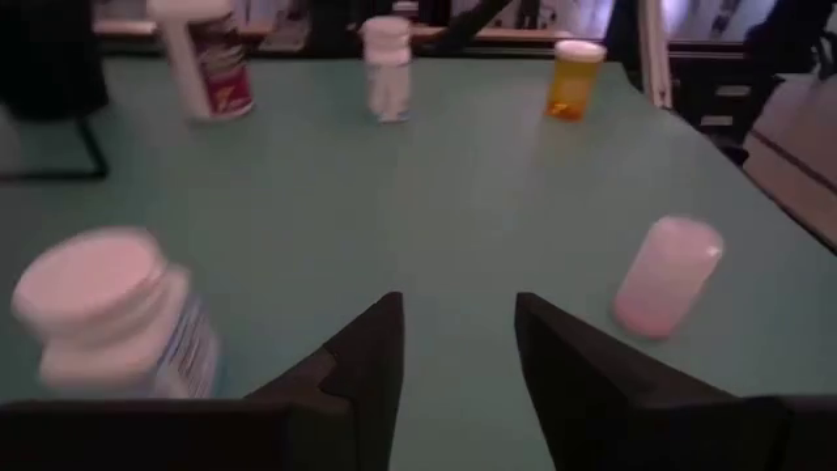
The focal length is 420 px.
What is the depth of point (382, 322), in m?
0.086
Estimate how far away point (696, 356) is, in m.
0.220
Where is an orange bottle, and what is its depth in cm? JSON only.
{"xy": [576, 79], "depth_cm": 39.4}
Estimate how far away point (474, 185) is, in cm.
33.3
